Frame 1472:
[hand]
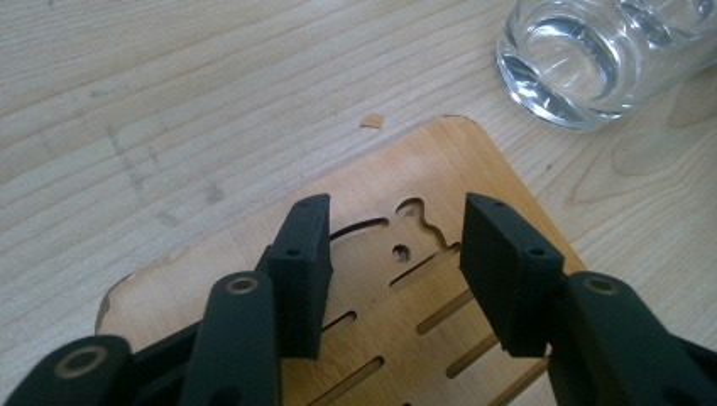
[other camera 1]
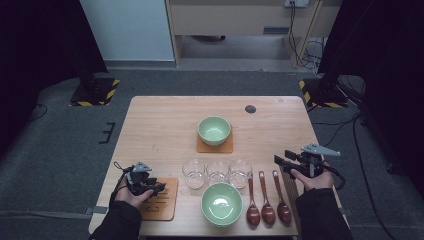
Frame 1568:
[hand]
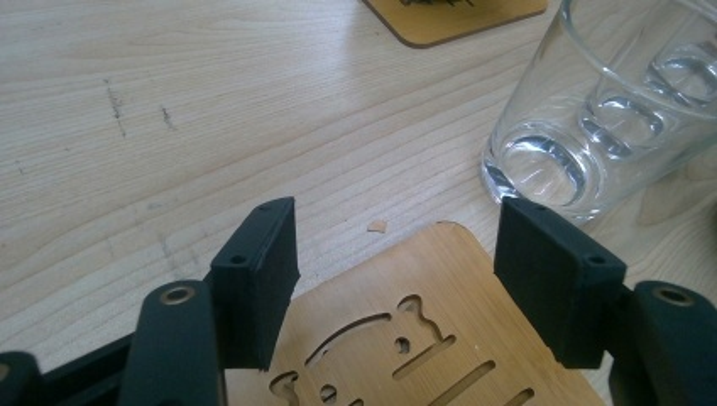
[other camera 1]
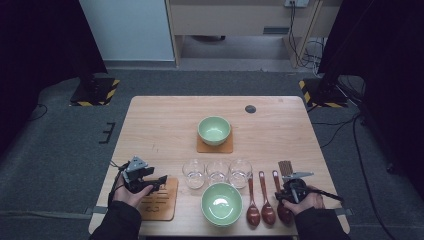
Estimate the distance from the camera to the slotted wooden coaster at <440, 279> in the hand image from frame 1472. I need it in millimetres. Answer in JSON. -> {"answer_mm": 119}
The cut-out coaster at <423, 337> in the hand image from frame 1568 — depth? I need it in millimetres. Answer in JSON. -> {"answer_mm": 140}
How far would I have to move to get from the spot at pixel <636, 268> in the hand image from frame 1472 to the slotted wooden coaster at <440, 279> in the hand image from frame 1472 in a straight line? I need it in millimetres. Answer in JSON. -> {"answer_mm": 84}
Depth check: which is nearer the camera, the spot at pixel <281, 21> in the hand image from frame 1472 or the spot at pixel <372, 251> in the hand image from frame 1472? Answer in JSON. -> {"answer": "spot at pixel <372, 251> in the hand image from frame 1472"}
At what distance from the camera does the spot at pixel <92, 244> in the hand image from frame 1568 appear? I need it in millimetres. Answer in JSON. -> {"answer_mm": 148}
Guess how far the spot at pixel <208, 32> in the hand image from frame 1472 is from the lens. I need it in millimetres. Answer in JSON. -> {"answer_mm": 144}
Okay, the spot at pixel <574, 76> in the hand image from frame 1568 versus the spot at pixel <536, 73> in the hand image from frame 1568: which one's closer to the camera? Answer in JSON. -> {"answer": "spot at pixel <574, 76> in the hand image from frame 1568"}
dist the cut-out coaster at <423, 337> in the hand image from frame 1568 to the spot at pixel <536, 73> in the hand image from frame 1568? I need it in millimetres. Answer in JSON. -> {"answer_mm": 113}
